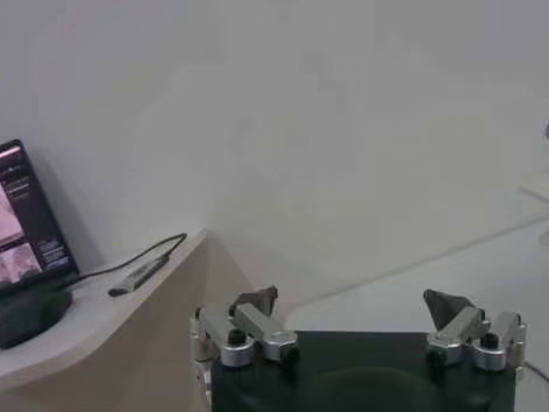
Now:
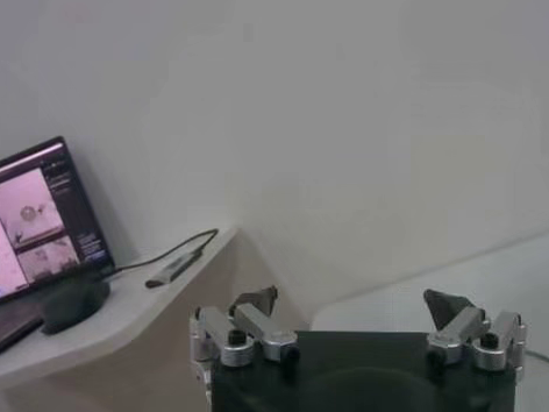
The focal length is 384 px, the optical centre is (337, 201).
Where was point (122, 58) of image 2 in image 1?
[83, 59]
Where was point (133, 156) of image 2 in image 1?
[96, 160]
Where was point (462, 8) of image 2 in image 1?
[427, 13]
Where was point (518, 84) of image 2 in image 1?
[482, 87]
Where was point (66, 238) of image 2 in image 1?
[26, 245]
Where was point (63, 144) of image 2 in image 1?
[20, 148]
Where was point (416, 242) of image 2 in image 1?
[387, 243]
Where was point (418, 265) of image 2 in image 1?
[388, 266]
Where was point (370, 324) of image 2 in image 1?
[341, 325]
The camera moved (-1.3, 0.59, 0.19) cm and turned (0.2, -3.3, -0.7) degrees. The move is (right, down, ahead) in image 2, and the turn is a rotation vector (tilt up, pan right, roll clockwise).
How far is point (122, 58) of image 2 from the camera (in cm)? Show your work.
Match in image 1: (83, 59)
Lens distortion: small
Without the rotation = (83, 59) rotated by (-0.2, 3.3, 0.7) degrees = (116, 63)
Disparity in x = 116 − 122 = -6 px, too small to triangulate
Depth by eye ≈ 62.9 cm
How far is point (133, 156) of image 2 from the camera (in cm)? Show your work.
Match in image 1: (96, 160)
Lens distortion: small
Without the rotation = (96, 160) rotated by (-0.2, 3.3, 0.7) degrees = (126, 160)
Disparity in x = 126 − 133 = -7 px, too small to triangulate
Depth by eye ≈ 67.0 cm
